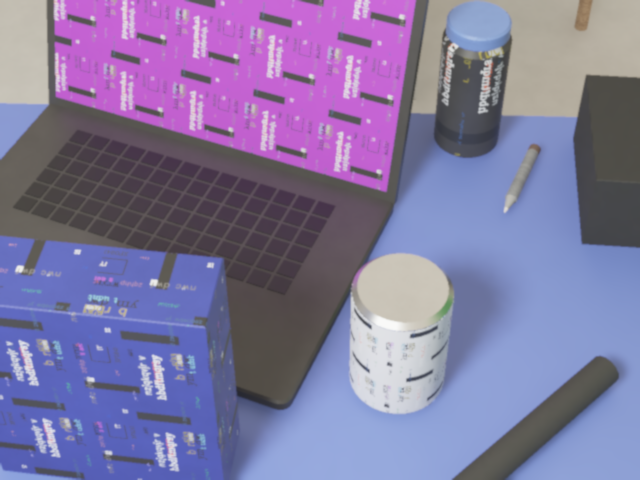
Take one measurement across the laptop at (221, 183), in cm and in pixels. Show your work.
Physical size: about 36.1 cm
Edge pixels: (9, 150), (392, 211)
Size in the image = sqrt((392 - 9)^2 + (211 - 150)^2) = 388 px
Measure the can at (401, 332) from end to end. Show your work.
Physical size: about 12.5 cm
Edge pixels: (399, 413), (403, 253)
Size in the image = sqrt((403 - 399)^2 + (413 - 253)^2) = 160 px
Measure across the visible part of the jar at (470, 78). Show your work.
Physical size: about 5.8 cm
Edge pixels: (439, 76), (505, 82)
Size in the image = sqrt((505 - 439)^2 + (82 - 76)^2) = 66 px
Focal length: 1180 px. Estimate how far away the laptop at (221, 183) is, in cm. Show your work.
Depth = focal length * physical size / size in the image = 1180 * 36.1 / 388 = 109.8 cm
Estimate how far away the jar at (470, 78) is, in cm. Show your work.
Depth = focal length * physical size / size in the image = 1180 * 5.8 / 66 = 103.7 cm
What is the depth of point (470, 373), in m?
0.937
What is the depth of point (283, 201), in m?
1.050
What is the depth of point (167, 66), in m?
1.073
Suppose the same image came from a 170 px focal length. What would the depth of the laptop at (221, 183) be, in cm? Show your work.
Depth = focal length * physical size / size in the image = 170 * 36.1 / 388 = 15.8 cm
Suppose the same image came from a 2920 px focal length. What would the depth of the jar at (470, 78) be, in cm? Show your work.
Depth = focal length * physical size / size in the image = 2920 * 5.8 / 66 = 256.6 cm
